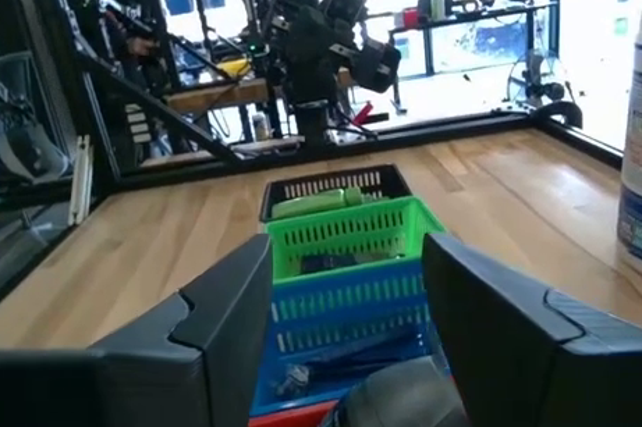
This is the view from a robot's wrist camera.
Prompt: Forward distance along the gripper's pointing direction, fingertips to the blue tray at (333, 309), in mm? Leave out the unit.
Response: 188

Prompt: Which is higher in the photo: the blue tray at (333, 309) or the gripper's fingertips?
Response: the gripper's fingertips

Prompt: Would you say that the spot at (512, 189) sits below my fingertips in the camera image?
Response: no

